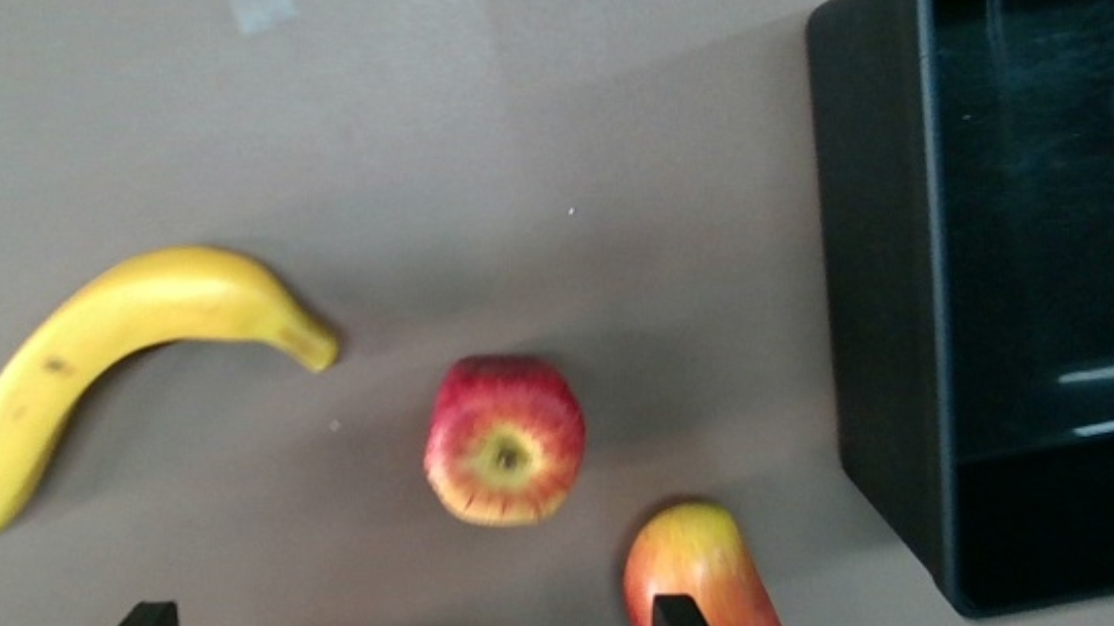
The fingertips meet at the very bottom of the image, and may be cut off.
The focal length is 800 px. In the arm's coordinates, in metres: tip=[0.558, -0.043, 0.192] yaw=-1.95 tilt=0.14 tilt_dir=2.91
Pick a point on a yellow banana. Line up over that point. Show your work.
Yellow banana: at (116, 355)
Where the gripper would land: (439, 353)
Gap right in the picture: about -0.132 m
Gap up in the picture: about 0.012 m
Picture right, in the arm's axes = (cos(yaw), sin(yaw)) = (cos(-1.95), sin(-1.95)) = (-0.370, -0.929)
Picture up, in the arm's axes = (-sin(yaw), cos(yaw)) = (0.929, -0.370)
Move = gap right * picture right + gap up * picture up = -0.132 * (-0.370, -0.929) + 0.012 * (0.929, -0.370) = (0.060, 0.118) m
Target = tip + move = (0.558, -0.043) + (0.060, 0.118) = (0.618, 0.075) m
Distance to move = sqrt(0.060^2 + 0.118^2) = 0.132 m
Lined up to begin with (within 0.02 m)? 0.132 >= 0.02, so no
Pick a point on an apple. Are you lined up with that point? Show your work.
Apple: at (505, 441)
Where the gripper would land: (439, 353)
Gap right in the picture: about 0.026 m
Gap up in the picture: about -0.021 m
Picture right, in the arm's axes = (cos(yaw), sin(yaw)) = (cos(-1.95), sin(-1.95)) = (-0.370, -0.929)
Picture up, in the arm's axes = (-sin(yaw), cos(yaw)) = (0.929, -0.370)
Move = gap right * picture right + gap up * picture up = 0.026 * (-0.370, -0.929) + (-0.021) * (0.929, -0.370) = (-0.029, -0.016) m
Target = tip + move = (0.558, -0.043) + (-0.029, -0.016) = (0.529, -0.059) m
Distance to move = sqrt((-0.029)^2 + (-0.016)^2) = 0.033 m
Lined up (within 0.02 m)? 0.033 >= 0.02, so no
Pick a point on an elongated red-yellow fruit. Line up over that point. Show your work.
Elongated red-yellow fruit: at (703, 573)
Where the gripper would land: (439, 353)
Gap right in the picture: about 0.112 m
Gap up in the picture: about -0.091 m
Picture right, in the arm's axes = (cos(yaw), sin(yaw)) = (cos(-1.95), sin(-1.95)) = (-0.370, -0.929)
Picture up, in the arm's axes = (-sin(yaw), cos(yaw)) = (0.929, -0.370)
Move = gap right * picture right + gap up * picture up = 0.112 * (-0.370, -0.929) + (-0.091) * (0.929, -0.370) = (-0.126, -0.070) m
Target = tip + move = (0.558, -0.043) + (-0.126, -0.070) = (0.432, -0.113) m
Distance to move = sqrt((-0.126)^2 + (-0.070)^2) = 0.144 m
Lined up to begin with (within 0.02 m)? 0.144 >= 0.02, so no
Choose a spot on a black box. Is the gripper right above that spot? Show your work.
Black box: at (878, 283)
Where the gripper would land: (439, 353)
Gap right in the picture: about 0.171 m
Gap up in the picture: about 0.037 m
Picture right, in the arm's axes = (cos(yaw), sin(yaw)) = (cos(-1.95), sin(-1.95)) = (-0.370, -0.929)
Picture up, in the arm's axes = (-sin(yaw), cos(yaw)) = (0.929, -0.370)
Move = gap right * picture right + gap up * picture up = 0.171 * (-0.370, -0.929) + 0.037 * (0.929, -0.370) = (-0.029, -0.173) m
Target = tip + move = (0.558, -0.043) + (-0.029, -0.173) = (0.529, -0.216) m
Distance to move = sqrt((-0.029)^2 + (-0.173)^2) = 0.175 m
Lined up (within 0.02 m)? 0.175 >= 0.02, so no
